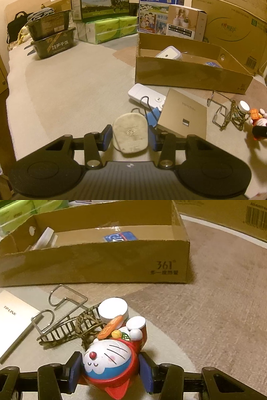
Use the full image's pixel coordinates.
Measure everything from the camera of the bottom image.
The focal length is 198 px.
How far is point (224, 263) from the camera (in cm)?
28.1
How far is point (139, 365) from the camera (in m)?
0.124
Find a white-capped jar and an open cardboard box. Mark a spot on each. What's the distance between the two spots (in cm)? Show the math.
White-capped jar: at (112, 308), depth ≈ 20.2 cm
Open cardboard box: at (89, 266), depth ≈ 26.3 cm
Gap in the image plane ≈ 6.5 cm
Depth gap = 26.3 − 20.2 = 6.1 cm
Distance = √(gap in the image plane² + depth gap²) = √(6.5² + 6.1²) = 8.9 cm
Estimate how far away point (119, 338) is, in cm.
13.6
